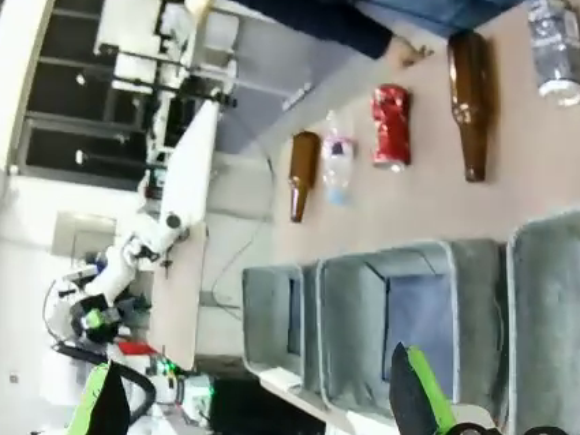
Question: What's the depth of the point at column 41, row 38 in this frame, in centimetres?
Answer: 527.3 centimetres, roughly.

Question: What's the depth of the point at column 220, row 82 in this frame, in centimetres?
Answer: 470.5 centimetres, roughly.

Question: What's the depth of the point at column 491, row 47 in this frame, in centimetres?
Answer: 59.4 centimetres, roughly.

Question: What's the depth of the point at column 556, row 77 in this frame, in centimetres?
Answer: 44.5 centimetres, roughly.

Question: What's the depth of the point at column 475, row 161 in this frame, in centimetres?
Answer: 57.3 centimetres, roughly.

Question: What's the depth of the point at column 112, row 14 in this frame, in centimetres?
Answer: 578.4 centimetres, roughly.

